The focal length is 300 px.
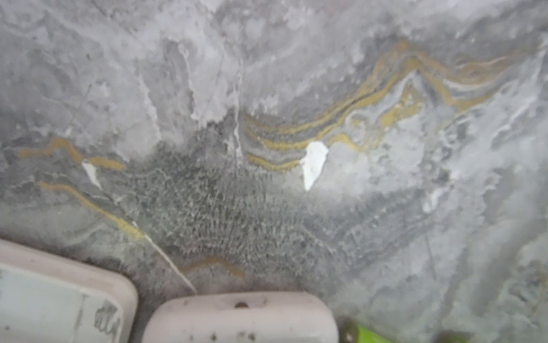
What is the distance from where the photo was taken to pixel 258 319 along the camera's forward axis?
7.5 centimetres

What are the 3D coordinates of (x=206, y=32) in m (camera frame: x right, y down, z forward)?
(-0.018, -0.033, 0.081)

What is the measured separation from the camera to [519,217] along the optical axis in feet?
0.33

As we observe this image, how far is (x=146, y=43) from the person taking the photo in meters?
0.08

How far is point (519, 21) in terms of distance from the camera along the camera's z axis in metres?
0.09

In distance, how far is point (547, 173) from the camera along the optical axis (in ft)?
0.33

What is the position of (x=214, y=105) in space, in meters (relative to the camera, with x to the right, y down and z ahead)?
(-0.017, -0.016, 0.083)

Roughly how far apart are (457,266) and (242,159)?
0.07 metres

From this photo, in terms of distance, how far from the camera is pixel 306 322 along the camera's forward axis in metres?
0.08

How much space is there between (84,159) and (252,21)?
0.06m

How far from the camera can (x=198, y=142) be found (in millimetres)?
83

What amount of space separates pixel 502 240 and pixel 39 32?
144 millimetres

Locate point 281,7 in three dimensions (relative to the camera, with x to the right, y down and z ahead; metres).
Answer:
(0.001, -0.039, 0.083)

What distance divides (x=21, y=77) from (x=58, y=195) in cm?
3.0

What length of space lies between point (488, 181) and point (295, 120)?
61mm

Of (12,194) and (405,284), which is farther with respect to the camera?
(405,284)

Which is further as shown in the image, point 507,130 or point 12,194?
point 507,130

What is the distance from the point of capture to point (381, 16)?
0.289ft

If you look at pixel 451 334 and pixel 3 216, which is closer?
pixel 3 216

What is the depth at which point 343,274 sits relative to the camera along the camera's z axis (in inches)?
3.71

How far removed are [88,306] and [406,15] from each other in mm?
114
